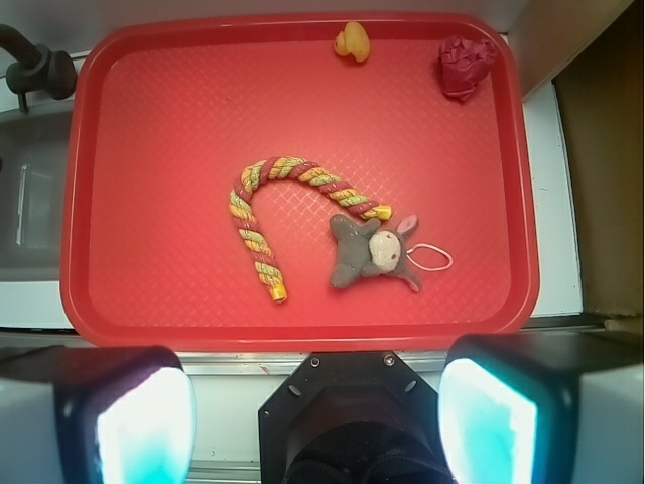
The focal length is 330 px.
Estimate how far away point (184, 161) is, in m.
0.298
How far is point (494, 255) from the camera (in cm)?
28.6
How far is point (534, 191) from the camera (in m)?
0.299
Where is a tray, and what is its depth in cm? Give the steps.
Location: (152, 152)
Opposite edges: (67, 185), (528, 180)
Apparent span = √((528 − 67)² + (185 − 180)²) = 461 px
Real span ≈ 40.7 cm
Depth = focal length × real span ÷ apparent span = 330 × 40.7 ÷ 461 = 29.1 cm
